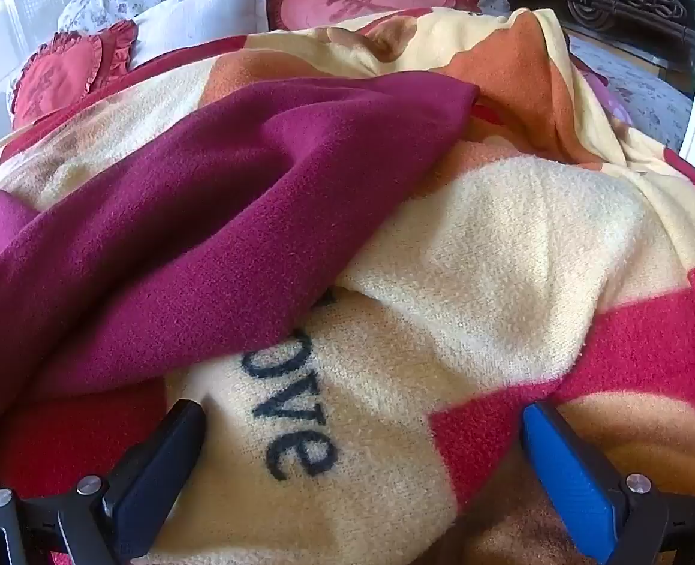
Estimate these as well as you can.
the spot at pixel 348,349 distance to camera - 98 mm
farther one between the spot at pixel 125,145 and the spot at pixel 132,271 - the spot at pixel 125,145
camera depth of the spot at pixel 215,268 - 94 mm
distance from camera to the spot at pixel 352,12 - 550 mm
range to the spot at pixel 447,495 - 75 mm
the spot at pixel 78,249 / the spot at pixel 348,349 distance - 88 mm
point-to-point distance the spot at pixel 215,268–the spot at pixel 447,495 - 82 mm
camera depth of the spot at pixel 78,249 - 92 mm
